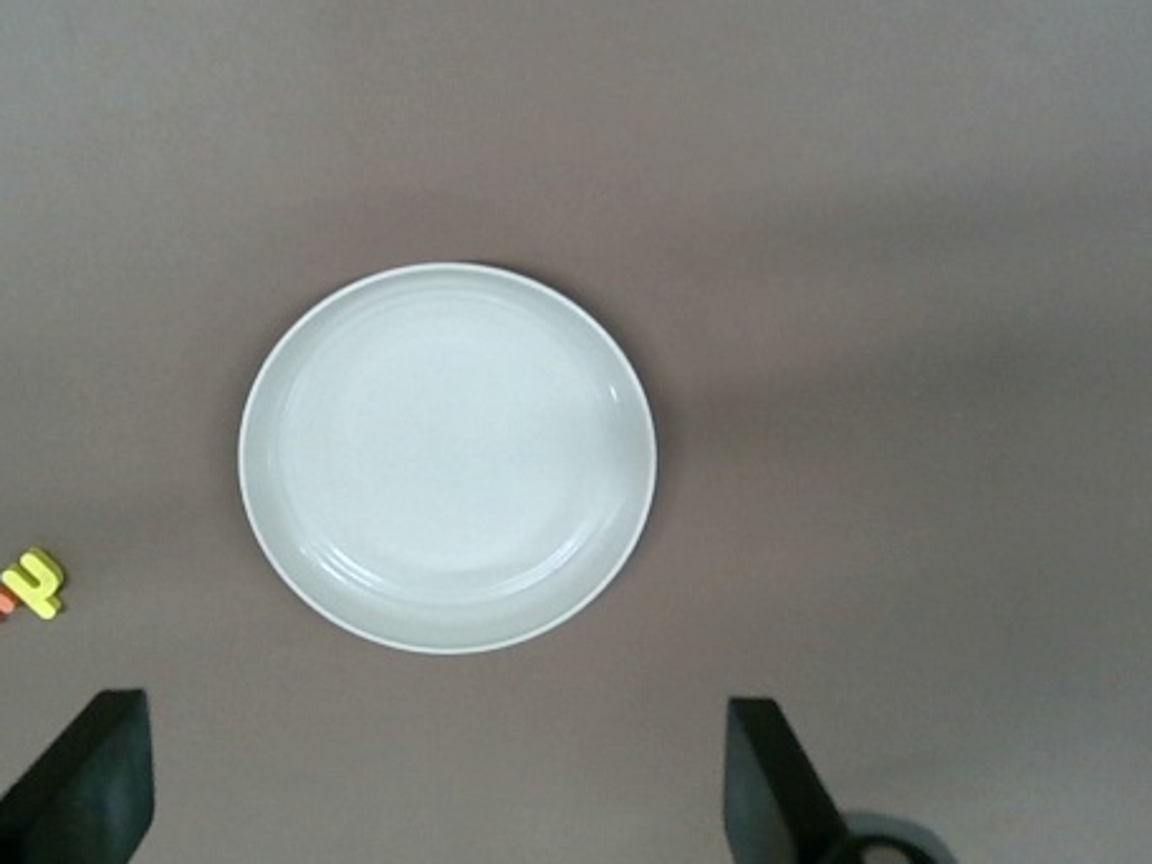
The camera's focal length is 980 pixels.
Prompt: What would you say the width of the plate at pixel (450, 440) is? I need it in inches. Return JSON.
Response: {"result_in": 7.8}

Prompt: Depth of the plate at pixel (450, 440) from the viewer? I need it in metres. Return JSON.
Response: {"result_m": 0.483}

